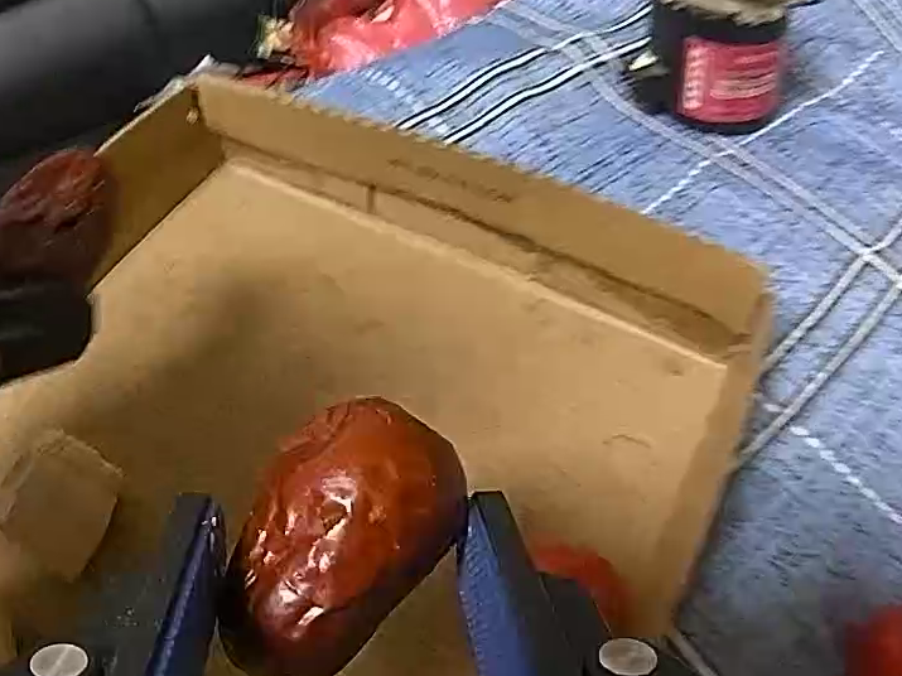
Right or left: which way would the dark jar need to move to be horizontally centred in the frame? Left
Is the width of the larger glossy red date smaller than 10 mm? No
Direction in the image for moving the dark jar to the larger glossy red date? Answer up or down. Down
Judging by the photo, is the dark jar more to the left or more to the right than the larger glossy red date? Right
